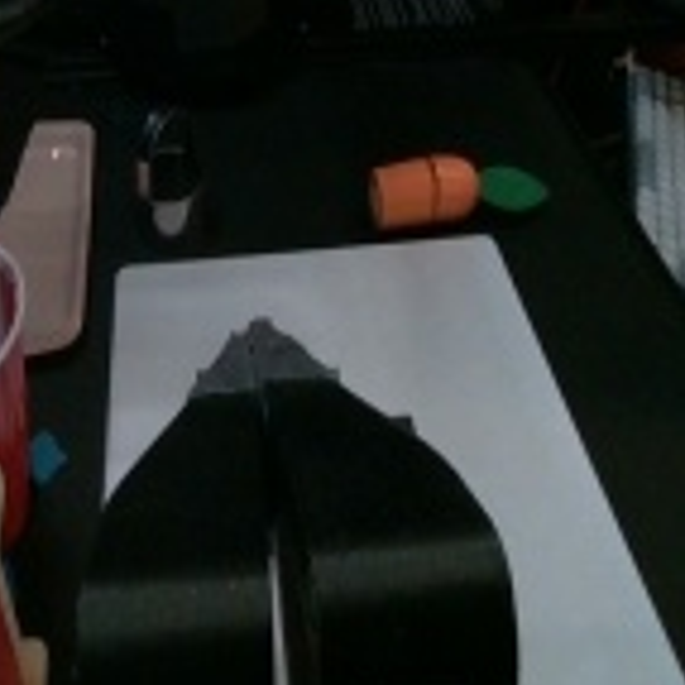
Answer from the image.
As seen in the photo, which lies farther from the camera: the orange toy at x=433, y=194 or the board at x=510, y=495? the orange toy
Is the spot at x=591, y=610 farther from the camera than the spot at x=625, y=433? nope
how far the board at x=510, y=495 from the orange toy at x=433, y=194 20.7 cm
